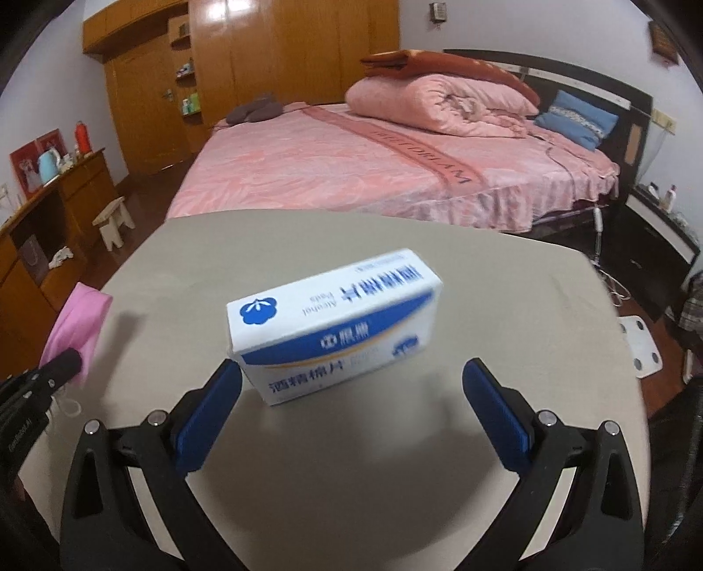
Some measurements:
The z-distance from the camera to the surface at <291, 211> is 29 centimeters.
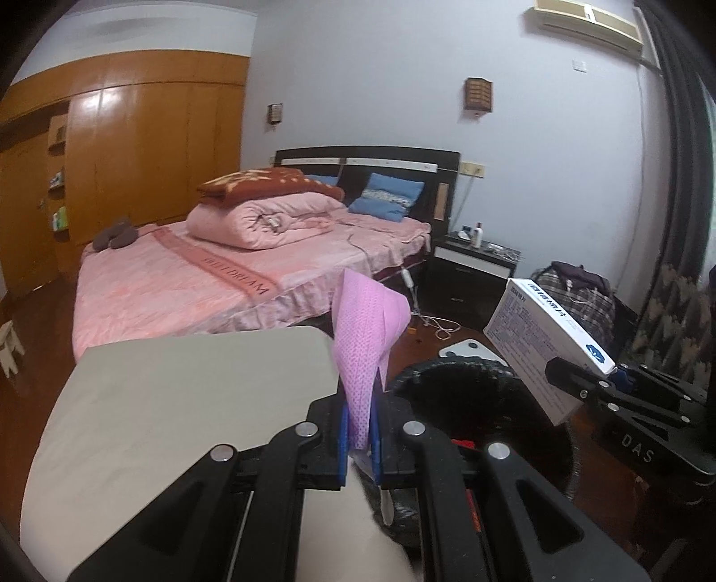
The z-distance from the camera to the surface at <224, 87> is 227 centimeters.
